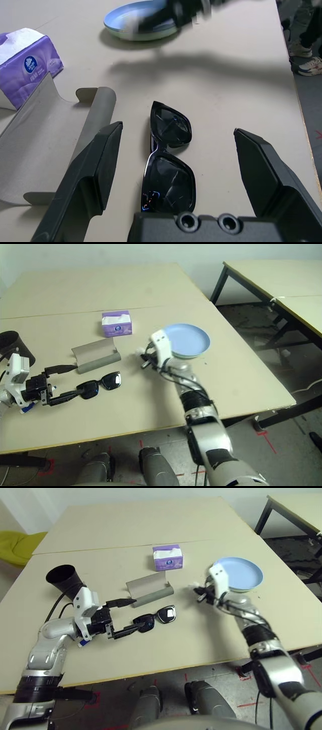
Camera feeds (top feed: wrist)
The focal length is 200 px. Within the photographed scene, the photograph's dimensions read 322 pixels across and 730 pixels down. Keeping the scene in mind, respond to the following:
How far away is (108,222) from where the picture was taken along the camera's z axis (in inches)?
7.27

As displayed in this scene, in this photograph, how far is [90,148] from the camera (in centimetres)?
9.4

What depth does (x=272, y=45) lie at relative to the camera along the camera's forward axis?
1.306 feet

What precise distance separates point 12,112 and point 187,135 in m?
0.26

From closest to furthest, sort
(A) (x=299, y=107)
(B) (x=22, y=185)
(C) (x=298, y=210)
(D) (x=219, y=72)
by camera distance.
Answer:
1. (C) (x=298, y=210)
2. (B) (x=22, y=185)
3. (A) (x=299, y=107)
4. (D) (x=219, y=72)

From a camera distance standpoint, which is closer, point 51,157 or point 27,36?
point 51,157

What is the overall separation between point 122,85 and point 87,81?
0.06 meters

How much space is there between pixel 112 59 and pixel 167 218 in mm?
372

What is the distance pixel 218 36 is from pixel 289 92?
0.21 metres

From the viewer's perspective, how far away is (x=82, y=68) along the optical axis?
36.8cm

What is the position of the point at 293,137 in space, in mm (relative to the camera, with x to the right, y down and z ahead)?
(165, 18, 243)

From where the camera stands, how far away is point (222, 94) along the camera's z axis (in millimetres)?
304

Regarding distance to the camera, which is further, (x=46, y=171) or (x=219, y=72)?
(x=219, y=72)

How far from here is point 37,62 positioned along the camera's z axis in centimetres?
30.9

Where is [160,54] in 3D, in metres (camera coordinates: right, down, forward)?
(0.000, -0.133, 0.392)

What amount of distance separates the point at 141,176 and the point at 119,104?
12.4 cm

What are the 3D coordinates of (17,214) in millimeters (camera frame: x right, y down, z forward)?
(-140, 90, 192)

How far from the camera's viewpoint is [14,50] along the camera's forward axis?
0.923 feet

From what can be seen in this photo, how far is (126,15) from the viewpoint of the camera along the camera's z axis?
502 millimetres

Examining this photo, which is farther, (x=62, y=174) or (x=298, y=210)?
(x=62, y=174)

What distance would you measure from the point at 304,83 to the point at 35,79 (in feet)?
5.41

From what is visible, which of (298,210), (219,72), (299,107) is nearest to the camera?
(298,210)

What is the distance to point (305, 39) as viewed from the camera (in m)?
1.45
